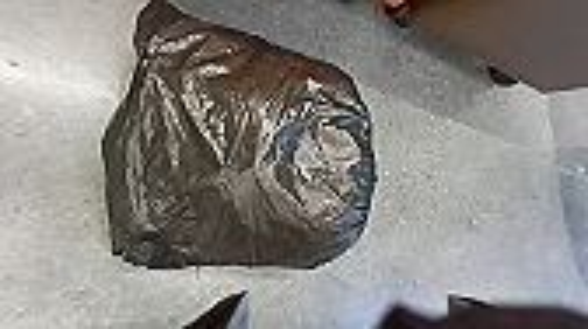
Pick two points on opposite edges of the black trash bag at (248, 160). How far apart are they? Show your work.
Actual span ≈ 28.3 cm
Endpoints: (112, 122), (368, 195)
Span in the image = √((368 - 112)² + (195 - 122)²) = 266 px
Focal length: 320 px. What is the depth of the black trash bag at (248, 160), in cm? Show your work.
Depth = focal length × actual span / span in the image = 320 × 28.3 / 266 = 34.0 cm
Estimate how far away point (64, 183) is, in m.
0.39
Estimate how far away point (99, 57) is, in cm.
42.6
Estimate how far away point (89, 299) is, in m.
0.40
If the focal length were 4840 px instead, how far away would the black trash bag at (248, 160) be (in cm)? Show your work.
Depth = focal length × actual span / span in the image = 4840 × 28.3 / 266 = 514.9 cm
